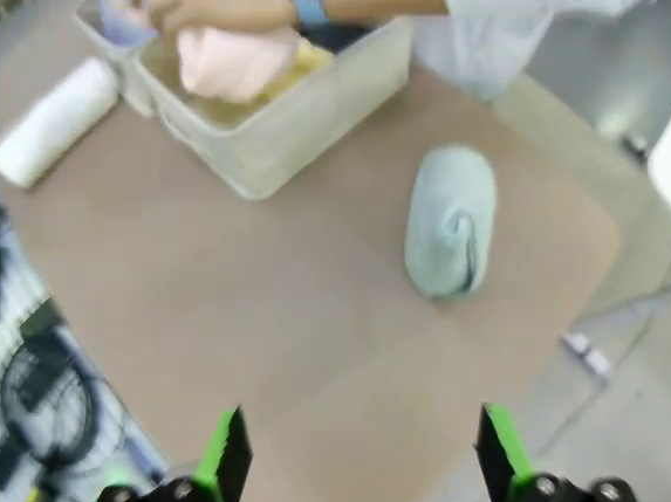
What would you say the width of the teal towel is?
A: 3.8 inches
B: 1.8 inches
A
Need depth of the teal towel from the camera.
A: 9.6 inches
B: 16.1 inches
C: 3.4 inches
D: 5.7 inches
B
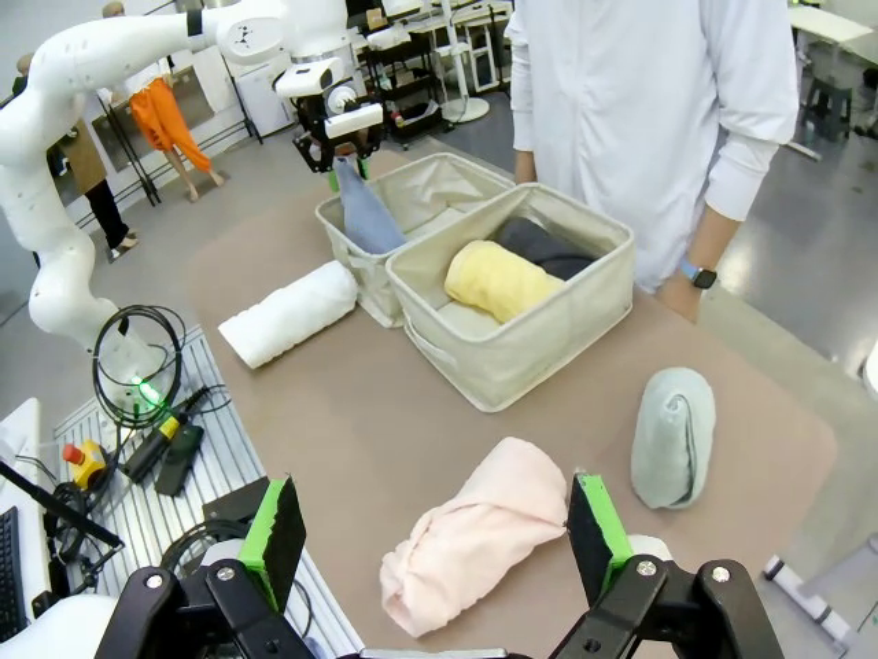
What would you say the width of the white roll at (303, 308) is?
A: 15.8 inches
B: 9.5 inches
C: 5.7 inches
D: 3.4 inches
D
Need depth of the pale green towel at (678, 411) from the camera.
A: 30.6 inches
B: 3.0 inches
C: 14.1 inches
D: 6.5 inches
C
